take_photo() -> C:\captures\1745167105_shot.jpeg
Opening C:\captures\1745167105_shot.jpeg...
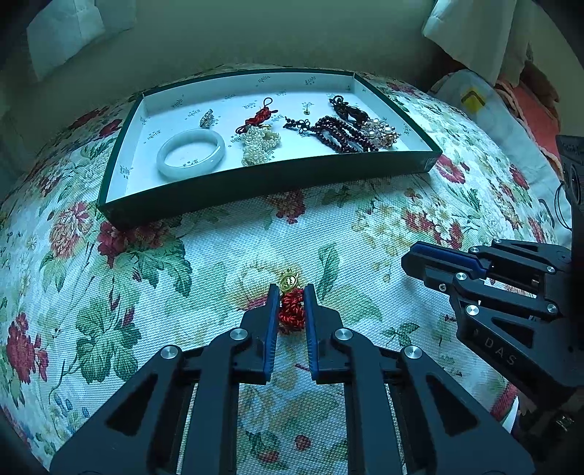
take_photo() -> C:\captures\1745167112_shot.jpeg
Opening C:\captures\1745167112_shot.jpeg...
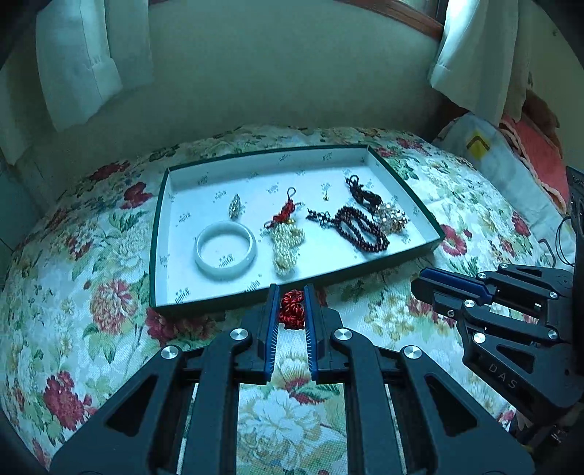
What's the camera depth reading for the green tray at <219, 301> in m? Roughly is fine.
0.18 m.
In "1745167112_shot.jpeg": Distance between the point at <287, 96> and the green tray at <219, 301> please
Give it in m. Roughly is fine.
0.50 m.
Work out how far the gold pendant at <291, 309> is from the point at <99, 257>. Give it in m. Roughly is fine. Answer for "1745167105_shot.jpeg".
0.16 m.
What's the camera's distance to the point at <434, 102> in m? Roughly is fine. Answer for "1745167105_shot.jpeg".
0.40 m.
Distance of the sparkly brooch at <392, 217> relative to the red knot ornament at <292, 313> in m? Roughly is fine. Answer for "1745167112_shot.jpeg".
0.21 m.
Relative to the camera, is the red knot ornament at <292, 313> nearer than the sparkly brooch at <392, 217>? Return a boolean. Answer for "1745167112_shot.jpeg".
True
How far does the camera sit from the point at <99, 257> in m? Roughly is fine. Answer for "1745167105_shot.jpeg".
0.13 m.
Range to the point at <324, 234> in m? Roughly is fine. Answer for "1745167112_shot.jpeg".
0.26 m.
